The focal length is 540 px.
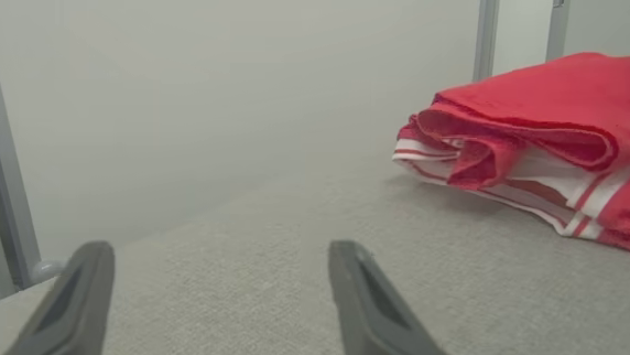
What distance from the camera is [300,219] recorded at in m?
0.365

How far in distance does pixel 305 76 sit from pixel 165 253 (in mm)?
545

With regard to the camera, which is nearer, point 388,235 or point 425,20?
point 388,235

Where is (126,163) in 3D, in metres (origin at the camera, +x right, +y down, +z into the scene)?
(-0.228, -0.017, 0.631)

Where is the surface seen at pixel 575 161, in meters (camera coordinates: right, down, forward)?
(0.143, -0.008, 0.324)

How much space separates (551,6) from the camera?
1132 mm

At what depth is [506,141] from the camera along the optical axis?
13.76 inches

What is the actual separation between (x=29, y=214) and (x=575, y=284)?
0.518m

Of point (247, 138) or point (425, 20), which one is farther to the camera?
point (425, 20)

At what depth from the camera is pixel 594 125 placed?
0.332 metres

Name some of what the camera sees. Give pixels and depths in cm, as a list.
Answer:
- garment (594, 116): 35.6 cm

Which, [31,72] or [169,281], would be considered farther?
[31,72]

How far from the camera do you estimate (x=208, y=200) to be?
734 millimetres

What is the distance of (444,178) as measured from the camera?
400mm

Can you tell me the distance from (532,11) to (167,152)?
0.832 metres

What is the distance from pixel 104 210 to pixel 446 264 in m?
0.454

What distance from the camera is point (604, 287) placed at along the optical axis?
28.1cm

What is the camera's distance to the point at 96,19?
0.575 m
